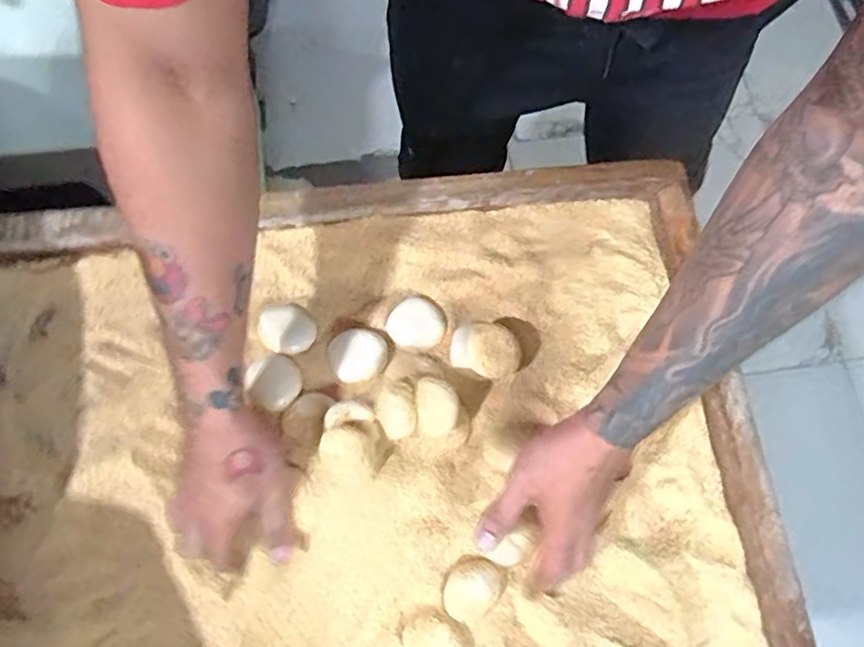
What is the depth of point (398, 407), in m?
0.501
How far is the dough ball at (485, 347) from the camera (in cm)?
56.2
